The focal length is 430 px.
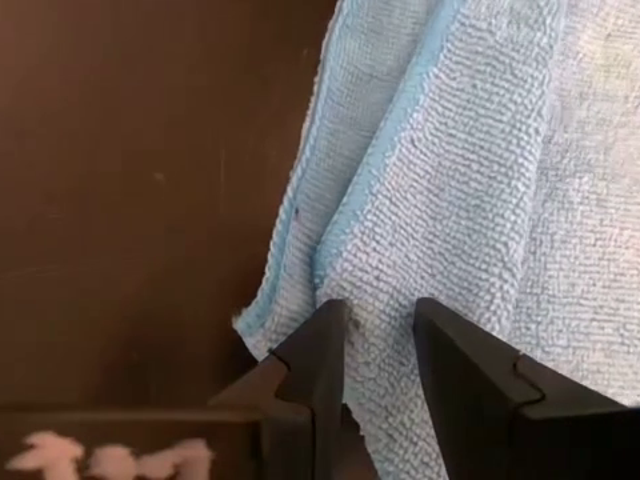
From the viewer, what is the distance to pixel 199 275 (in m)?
0.118

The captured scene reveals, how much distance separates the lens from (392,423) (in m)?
0.108

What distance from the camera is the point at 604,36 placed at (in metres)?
0.129

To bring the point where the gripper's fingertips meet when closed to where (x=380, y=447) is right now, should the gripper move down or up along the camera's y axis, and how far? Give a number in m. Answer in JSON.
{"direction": "down", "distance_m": 0.033}

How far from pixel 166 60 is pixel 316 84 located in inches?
1.69

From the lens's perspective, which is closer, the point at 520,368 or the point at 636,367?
the point at 520,368

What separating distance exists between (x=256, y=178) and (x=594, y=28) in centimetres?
11.3

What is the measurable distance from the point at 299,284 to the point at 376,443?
4.5 centimetres

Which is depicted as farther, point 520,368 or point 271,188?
point 271,188

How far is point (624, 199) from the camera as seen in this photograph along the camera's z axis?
0.406 ft

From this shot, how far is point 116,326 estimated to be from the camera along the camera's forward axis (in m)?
0.115

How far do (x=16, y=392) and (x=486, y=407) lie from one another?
0.374 ft

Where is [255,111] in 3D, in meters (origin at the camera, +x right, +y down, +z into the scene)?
(-0.018, -0.036, 0.123)

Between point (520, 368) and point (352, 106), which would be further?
point (352, 106)

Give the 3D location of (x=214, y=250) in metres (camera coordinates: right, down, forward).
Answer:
(-0.029, 0.003, 0.119)

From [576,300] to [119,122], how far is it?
0.449 ft

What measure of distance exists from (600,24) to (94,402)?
18.2cm

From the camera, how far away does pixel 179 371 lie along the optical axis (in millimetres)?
115

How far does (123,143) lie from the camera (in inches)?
4.74

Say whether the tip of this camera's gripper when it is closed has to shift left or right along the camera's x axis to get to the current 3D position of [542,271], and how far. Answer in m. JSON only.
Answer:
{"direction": "right", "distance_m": 0.048}

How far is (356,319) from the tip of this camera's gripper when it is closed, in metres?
0.005

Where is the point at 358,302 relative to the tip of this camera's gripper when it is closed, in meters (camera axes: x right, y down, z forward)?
(-0.005, -0.003, 0.002)

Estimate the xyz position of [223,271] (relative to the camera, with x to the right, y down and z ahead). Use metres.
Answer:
(-0.026, 0.008, 0.118)

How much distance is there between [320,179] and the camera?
120mm

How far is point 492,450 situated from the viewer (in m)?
0.063
